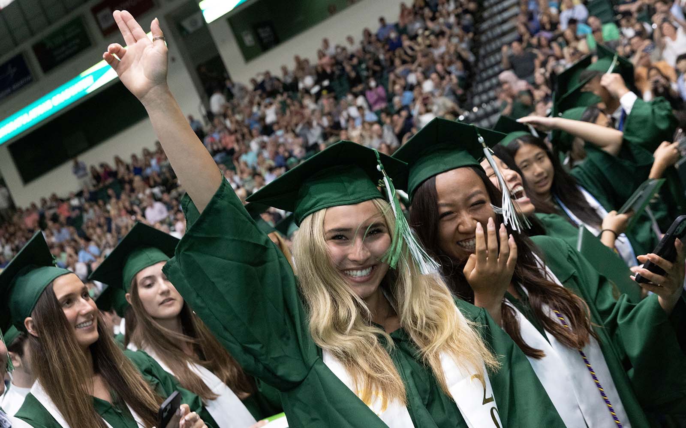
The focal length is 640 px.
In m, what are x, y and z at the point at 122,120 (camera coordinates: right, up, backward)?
(-7.37, 3.15, -21.28)

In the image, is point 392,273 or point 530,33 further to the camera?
point 530,33

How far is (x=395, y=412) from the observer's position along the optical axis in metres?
1.88

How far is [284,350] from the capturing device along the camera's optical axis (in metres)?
1.89

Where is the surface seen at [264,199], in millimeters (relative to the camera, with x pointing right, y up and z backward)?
(-271, 51, -2201)

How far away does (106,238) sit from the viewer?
56.5ft

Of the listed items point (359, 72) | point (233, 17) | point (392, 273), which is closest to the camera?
point (392, 273)

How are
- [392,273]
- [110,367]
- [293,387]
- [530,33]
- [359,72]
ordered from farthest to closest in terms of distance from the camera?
[359,72], [530,33], [110,367], [392,273], [293,387]

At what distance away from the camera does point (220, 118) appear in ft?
61.7

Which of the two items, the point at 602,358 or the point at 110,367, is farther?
the point at 110,367

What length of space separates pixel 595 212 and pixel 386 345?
2.34m

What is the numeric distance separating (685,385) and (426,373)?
46.5 inches

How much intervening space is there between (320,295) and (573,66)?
10.7 ft

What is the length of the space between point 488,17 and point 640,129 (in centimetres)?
1161

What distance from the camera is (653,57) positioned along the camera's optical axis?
924 cm

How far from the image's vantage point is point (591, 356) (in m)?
2.45

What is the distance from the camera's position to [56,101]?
67.6 ft

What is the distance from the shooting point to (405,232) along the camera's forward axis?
216 centimetres

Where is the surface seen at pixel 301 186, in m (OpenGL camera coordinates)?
(-0.15, 0.10, -2.24)

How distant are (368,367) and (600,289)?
1291 mm

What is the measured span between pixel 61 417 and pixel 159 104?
5.28 ft

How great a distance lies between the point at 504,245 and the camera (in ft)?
7.39

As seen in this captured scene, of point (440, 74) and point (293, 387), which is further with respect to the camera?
point (440, 74)
